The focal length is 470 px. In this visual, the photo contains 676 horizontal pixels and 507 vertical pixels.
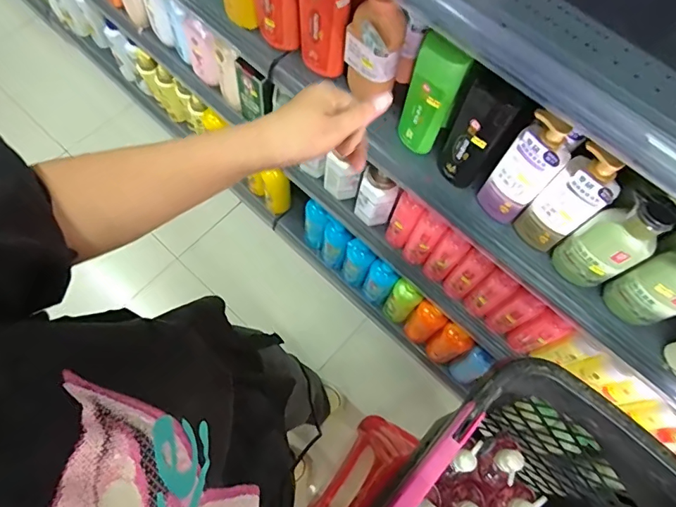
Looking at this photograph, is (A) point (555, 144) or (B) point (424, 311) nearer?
(A) point (555, 144)

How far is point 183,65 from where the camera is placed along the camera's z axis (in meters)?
1.264

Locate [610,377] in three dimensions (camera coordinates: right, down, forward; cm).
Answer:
(50.1, 22.9, 85.9)

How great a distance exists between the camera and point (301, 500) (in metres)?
1.336

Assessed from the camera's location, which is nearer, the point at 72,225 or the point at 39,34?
the point at 72,225

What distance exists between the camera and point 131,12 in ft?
4.163

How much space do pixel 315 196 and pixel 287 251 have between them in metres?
0.430

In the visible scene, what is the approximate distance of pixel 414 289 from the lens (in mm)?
1182

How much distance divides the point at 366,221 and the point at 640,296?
581mm

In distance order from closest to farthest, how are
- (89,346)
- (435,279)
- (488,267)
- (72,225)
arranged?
(89,346) → (72,225) → (488,267) → (435,279)

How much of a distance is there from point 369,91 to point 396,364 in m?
0.869

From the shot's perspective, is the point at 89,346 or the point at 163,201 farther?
the point at 163,201

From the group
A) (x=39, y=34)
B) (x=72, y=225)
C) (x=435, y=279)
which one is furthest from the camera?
(x=39, y=34)

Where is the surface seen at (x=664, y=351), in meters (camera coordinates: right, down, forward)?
(0.488, 0.147, 0.697)

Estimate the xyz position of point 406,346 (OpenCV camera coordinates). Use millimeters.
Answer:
(209, 284, 1422)

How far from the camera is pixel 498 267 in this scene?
899 millimetres

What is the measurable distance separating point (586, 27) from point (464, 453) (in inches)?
24.79

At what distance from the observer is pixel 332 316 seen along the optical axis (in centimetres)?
152.8

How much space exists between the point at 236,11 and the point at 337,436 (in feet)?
3.766

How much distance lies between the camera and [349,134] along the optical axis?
44.8 centimetres

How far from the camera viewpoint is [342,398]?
1439 mm

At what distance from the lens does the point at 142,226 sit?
1.379 ft

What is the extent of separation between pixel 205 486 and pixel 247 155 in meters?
0.270
